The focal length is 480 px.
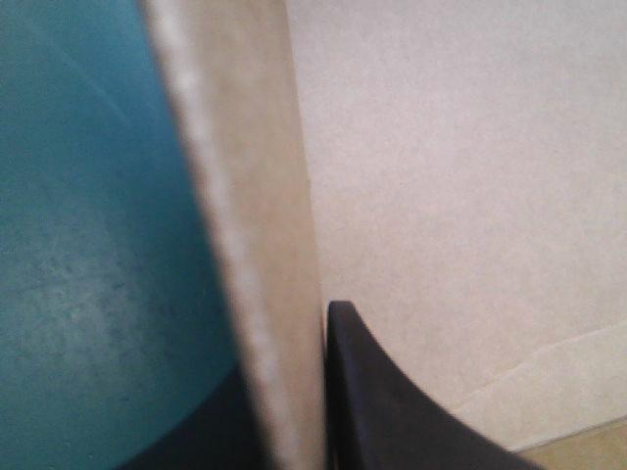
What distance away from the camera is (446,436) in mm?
65

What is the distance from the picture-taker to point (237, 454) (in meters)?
0.060

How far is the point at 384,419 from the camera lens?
0.069m

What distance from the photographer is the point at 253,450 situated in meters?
0.061

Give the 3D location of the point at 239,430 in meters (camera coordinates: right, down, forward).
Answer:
(-0.010, 0.030, 0.067)

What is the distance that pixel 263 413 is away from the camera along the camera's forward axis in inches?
2.82

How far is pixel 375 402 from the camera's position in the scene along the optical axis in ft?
0.244

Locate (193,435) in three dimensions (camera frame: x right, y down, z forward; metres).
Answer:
(-0.016, 0.030, 0.066)

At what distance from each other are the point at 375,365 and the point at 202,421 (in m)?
0.031

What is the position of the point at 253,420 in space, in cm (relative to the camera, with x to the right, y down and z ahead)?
(-0.8, 3.0, 7.0)

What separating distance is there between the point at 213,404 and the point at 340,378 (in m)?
0.024

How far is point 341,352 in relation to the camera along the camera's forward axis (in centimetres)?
9.1

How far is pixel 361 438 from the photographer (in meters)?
0.065

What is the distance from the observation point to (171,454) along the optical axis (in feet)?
0.200
